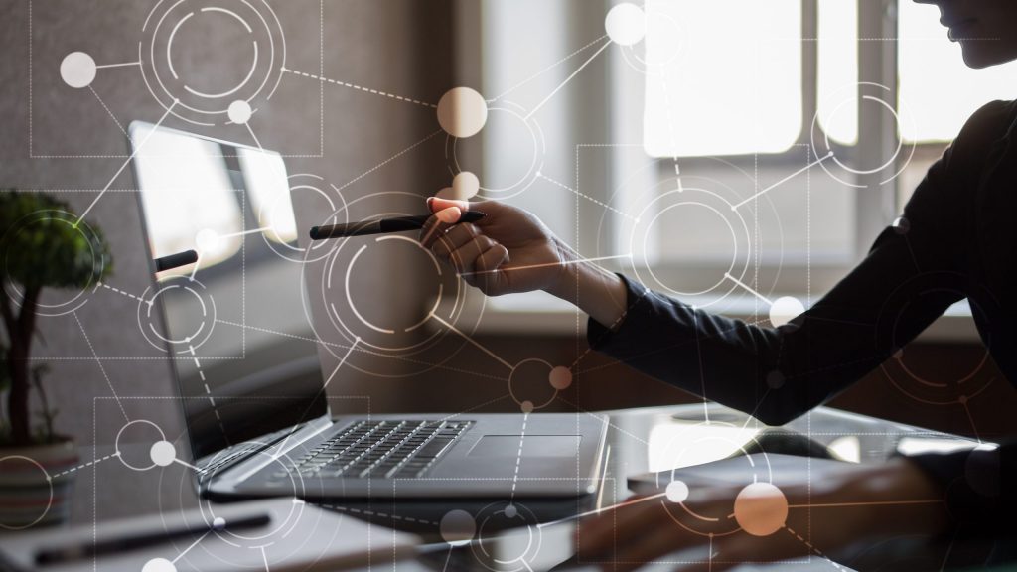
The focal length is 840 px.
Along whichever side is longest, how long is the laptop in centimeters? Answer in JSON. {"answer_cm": 40.2}
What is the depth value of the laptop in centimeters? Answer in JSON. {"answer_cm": 62.2}
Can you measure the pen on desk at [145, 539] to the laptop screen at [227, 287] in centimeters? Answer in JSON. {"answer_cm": 17.8}
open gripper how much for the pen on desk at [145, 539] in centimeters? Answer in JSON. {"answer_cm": 0.8}
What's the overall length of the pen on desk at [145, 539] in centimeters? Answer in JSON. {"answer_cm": 15.8}
